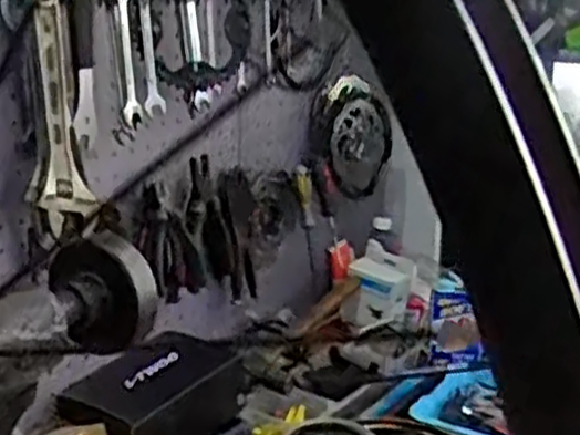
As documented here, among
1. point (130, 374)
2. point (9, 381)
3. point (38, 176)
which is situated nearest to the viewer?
point (9, 381)

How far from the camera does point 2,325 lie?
360mm

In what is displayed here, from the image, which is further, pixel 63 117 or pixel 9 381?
pixel 63 117

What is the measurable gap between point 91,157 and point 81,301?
673 millimetres

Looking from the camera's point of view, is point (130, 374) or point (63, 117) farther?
point (130, 374)

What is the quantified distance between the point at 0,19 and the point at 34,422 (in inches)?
19.27

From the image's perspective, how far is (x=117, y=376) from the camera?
3.702ft

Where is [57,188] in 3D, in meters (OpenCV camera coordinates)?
(-0.259, -0.032, 0.961)

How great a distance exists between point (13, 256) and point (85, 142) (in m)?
0.164

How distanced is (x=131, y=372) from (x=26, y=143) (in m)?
0.331

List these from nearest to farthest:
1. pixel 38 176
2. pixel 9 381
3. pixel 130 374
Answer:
1. pixel 9 381
2. pixel 38 176
3. pixel 130 374

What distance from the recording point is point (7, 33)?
95.3 centimetres

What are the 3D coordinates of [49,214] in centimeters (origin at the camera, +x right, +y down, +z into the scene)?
(-26.9, -0.4, 96.7)

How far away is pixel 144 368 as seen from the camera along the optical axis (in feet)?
3.812

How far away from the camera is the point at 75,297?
1.325 ft

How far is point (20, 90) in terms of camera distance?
994mm

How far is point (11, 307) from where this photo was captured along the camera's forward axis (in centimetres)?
36.8

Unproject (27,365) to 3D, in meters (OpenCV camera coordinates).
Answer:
(-0.111, 0.063, 0.367)

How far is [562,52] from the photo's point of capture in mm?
1393

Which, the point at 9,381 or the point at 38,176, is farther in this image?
the point at 38,176

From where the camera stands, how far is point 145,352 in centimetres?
116.6

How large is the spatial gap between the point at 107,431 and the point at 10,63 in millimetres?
460

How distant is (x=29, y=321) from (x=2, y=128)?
0.693 metres
